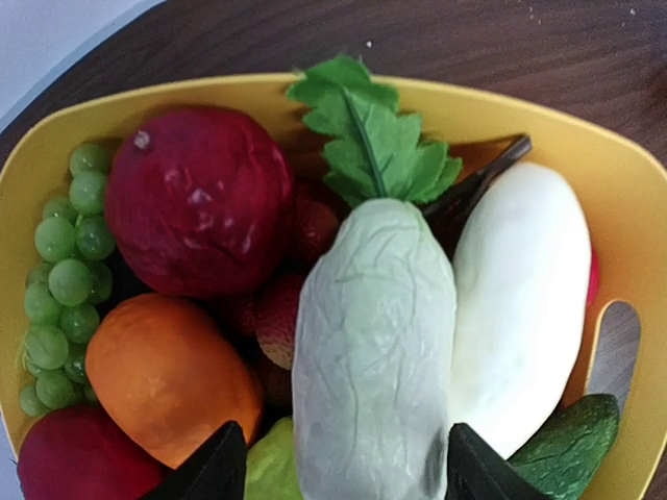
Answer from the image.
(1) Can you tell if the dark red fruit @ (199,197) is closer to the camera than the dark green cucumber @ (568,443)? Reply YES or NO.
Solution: YES
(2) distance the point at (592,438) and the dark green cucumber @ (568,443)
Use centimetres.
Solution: 1.4 centimetres
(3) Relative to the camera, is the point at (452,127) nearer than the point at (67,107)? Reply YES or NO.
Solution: YES
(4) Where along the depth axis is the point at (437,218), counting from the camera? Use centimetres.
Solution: 13.0 centimetres
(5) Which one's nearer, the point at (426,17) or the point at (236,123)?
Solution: the point at (236,123)
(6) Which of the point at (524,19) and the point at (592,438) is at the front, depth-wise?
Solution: the point at (592,438)
